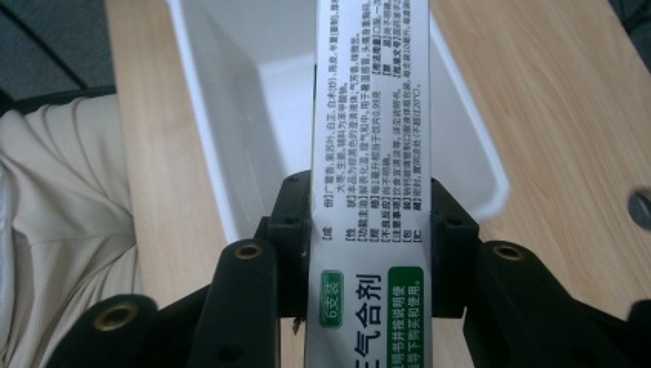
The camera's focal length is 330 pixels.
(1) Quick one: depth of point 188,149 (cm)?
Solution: It's 34.2 centimeters away.
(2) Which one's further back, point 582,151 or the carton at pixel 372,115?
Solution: Point 582,151, by depth.
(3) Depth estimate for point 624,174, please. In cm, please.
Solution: It's 36.1 centimeters away.
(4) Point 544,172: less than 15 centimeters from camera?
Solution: No.
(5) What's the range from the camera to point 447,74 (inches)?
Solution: Looks like 9.4 inches.
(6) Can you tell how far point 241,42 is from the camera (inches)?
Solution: The camera is 12.9 inches from point 241,42.
